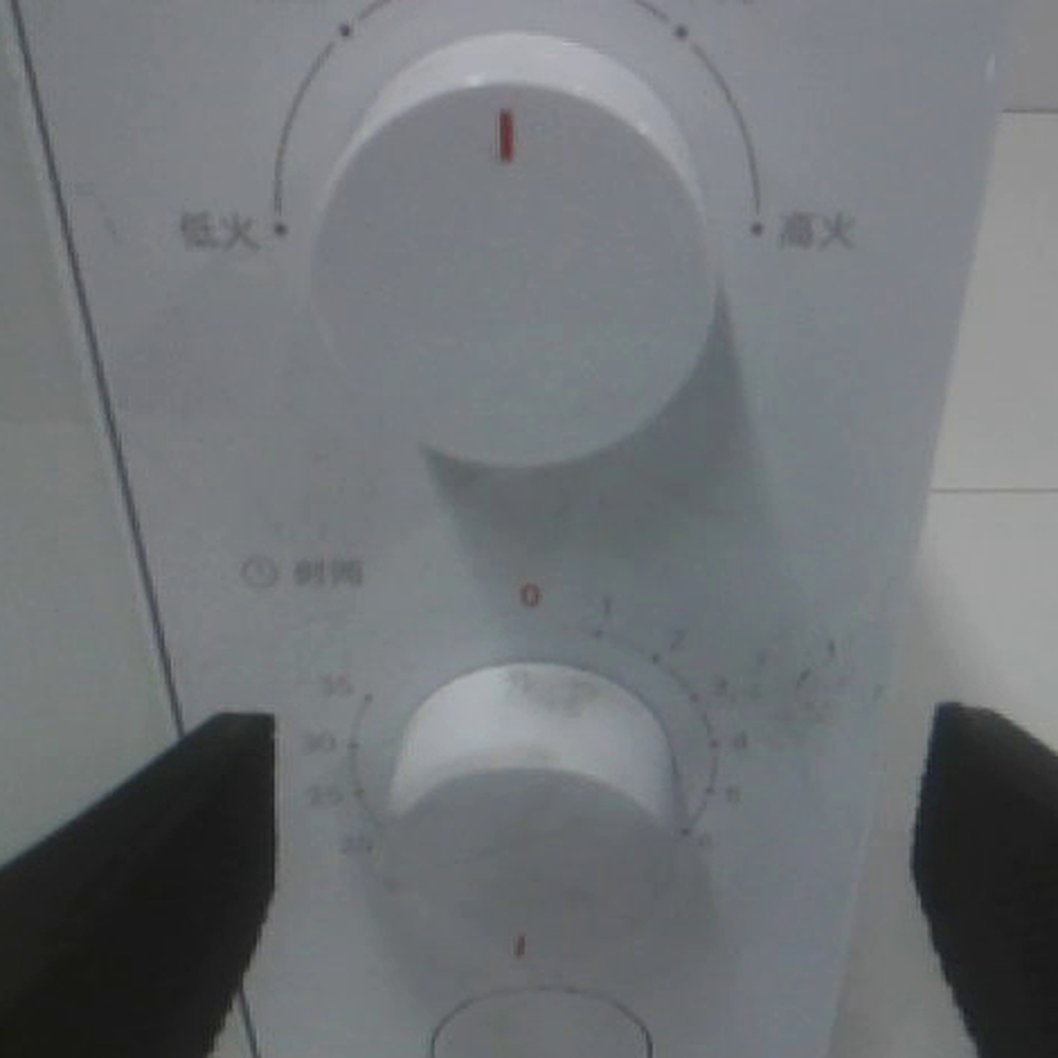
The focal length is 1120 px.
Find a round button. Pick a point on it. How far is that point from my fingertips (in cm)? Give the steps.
Where the fingertips would meet: at (601, 788), depth ~ 12.0 cm
Round button: at (536, 1043), depth ~ 17.9 cm
Ahead = object depth - fingertip depth = 17.9 - 12.0 = 5.9 cm
Right of the fingertips ~ -1.0 cm
Down from the fingertips ~ 5.5 cm
Distance = sqrt(ahead**2 + right**2 + down**2) = sqrt(5.9**2 + (-1.0)**2 + 5.5**2) = 8.1 cm
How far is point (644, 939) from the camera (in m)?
0.167
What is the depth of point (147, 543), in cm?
13.3
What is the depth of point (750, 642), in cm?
14.0
